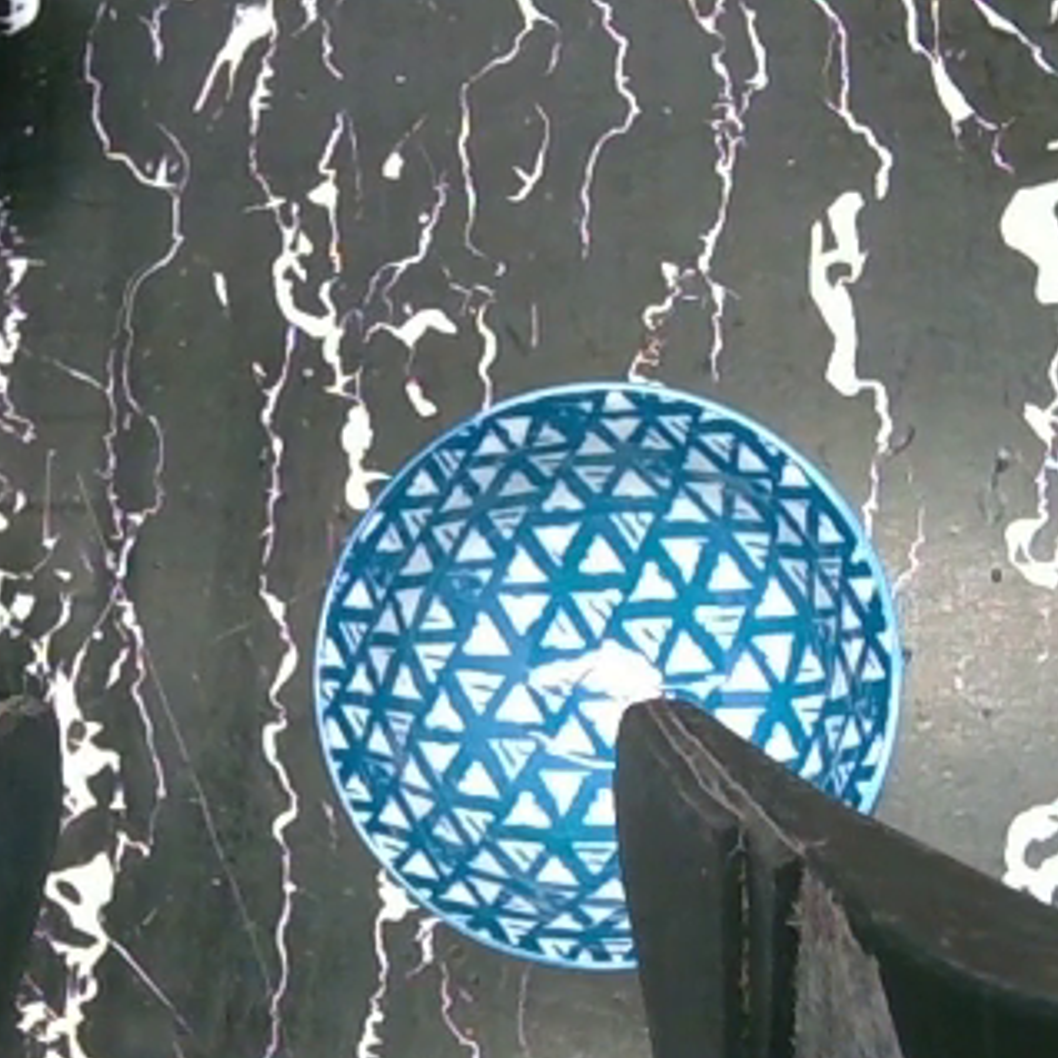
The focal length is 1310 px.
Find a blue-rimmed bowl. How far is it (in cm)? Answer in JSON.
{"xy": [600, 547], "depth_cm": 30.3}
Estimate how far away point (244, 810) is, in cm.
35.2
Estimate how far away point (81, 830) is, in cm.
36.3
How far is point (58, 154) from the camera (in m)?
0.395
